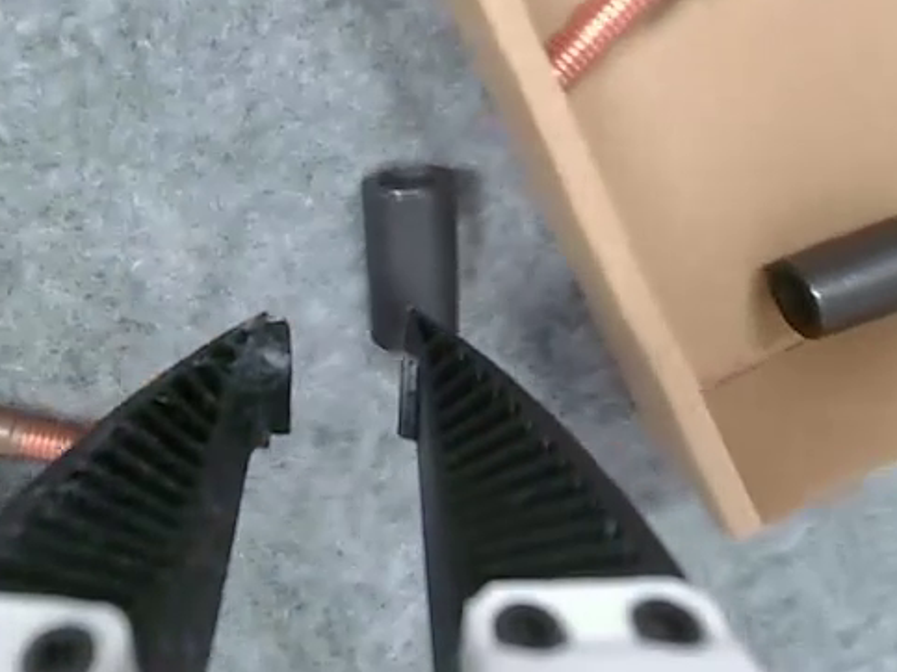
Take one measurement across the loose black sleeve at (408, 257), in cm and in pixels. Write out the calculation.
Real size ~ 1.8 cm
Endpoints: (366, 259), (457, 256)
Size in pixels = sqrt((457 - 366)**2 + (259 - 256)**2) = 91 px
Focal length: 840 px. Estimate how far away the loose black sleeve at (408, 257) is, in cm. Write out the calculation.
Distance from the camera = focal length * real size / size in pixels = 840 * 1.8 / 91 = 16.6 cm
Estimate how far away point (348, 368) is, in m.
0.185
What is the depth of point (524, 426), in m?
0.106
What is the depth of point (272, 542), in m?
0.197
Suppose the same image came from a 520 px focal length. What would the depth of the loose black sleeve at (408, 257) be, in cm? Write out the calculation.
Distance from the camera = focal length * real size / size in pixels = 520 * 1.8 / 91 = 10.3 cm
